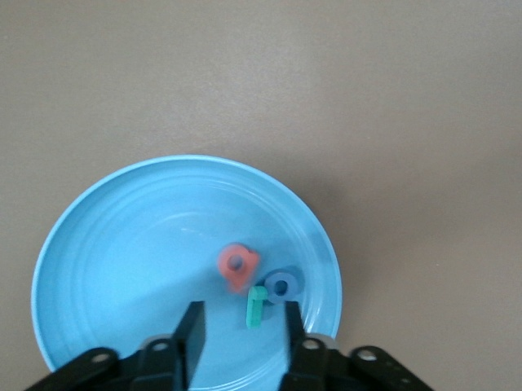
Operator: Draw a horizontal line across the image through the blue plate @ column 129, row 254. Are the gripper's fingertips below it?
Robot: Yes.
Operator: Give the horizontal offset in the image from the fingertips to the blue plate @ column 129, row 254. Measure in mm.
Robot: Roughly 81 mm left.
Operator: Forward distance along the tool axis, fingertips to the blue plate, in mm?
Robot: 51 mm forward.
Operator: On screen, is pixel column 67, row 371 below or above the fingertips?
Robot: Pixel column 67, row 371 appears below the fingertips in the image.
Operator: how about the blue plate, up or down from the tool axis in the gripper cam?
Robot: In the picture, up.
